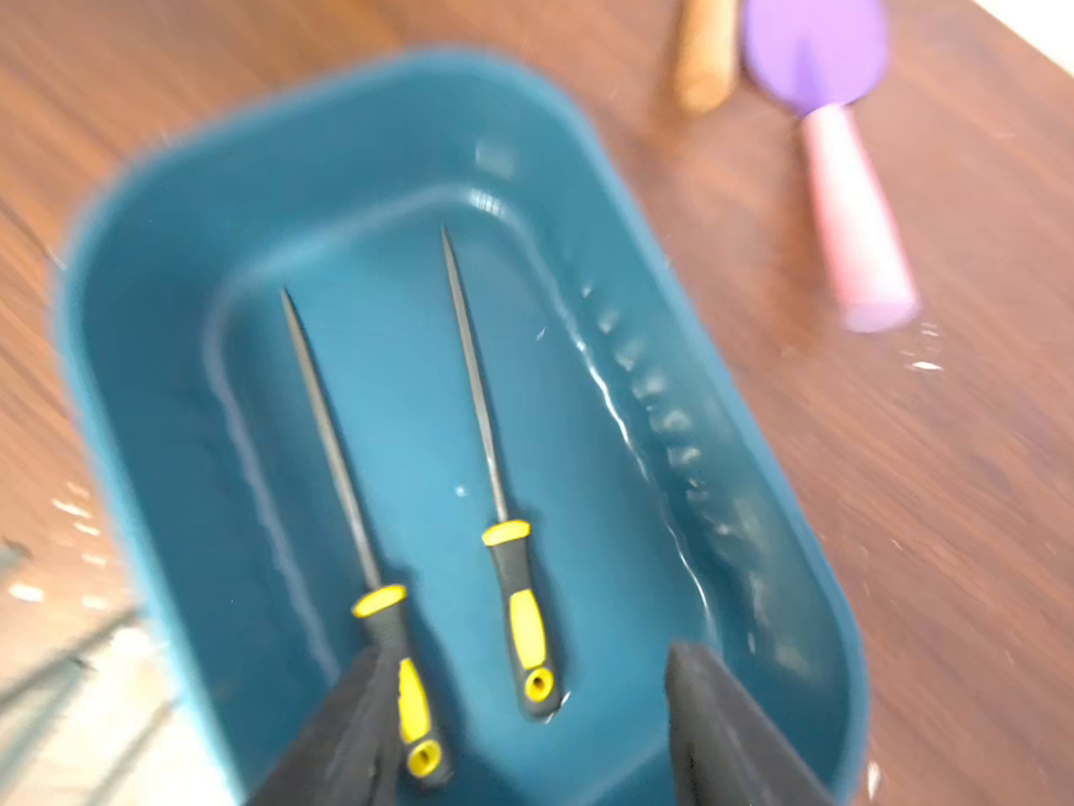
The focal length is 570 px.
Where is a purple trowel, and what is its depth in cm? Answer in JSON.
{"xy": [814, 13], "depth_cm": 30.6}
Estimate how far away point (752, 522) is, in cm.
18.4
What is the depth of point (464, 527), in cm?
22.1
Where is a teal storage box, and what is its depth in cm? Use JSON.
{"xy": [314, 196], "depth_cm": 21.1}
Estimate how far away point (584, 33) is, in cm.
29.6
